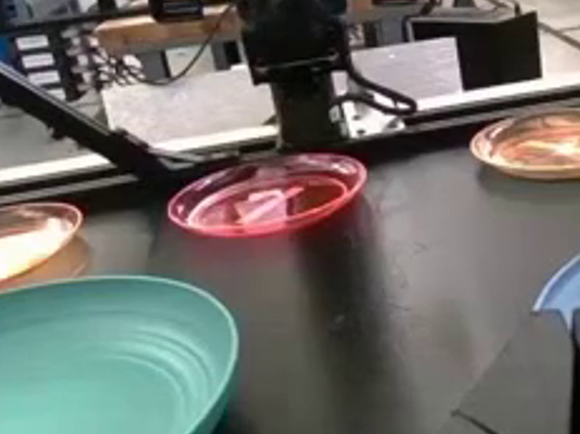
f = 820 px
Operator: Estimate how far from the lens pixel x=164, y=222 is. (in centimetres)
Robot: 69.2 cm
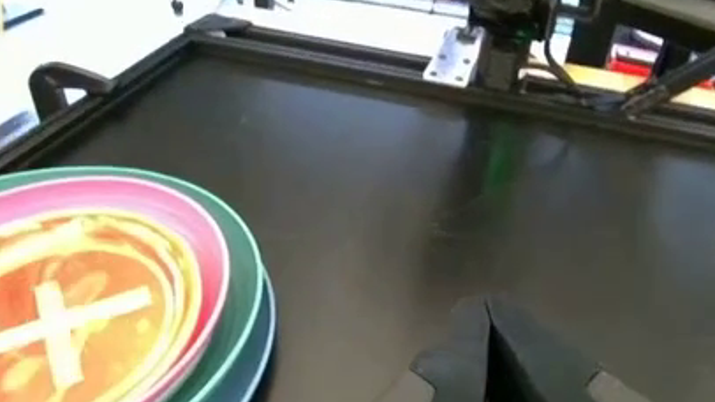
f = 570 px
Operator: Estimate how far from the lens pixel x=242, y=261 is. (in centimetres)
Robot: 34.9 cm
